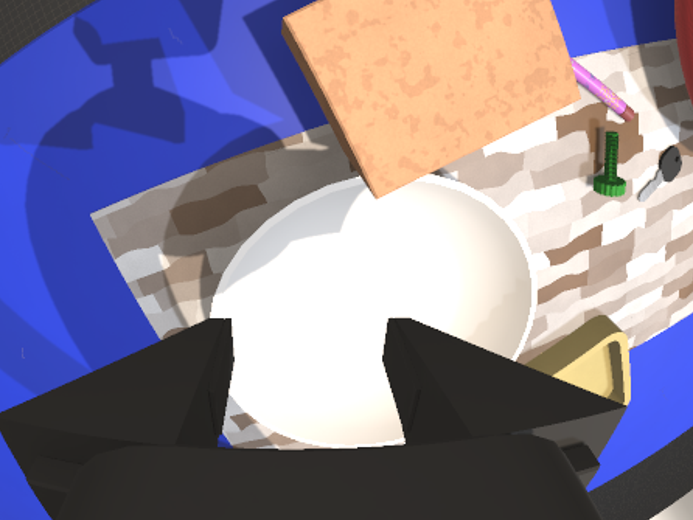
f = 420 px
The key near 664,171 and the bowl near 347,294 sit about 21.3 centimetres from each other.
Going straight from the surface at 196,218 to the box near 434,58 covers 12.8 centimetres.
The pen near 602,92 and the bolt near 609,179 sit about 4.6 centimetres from each other.
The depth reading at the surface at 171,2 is 13.9 centimetres.
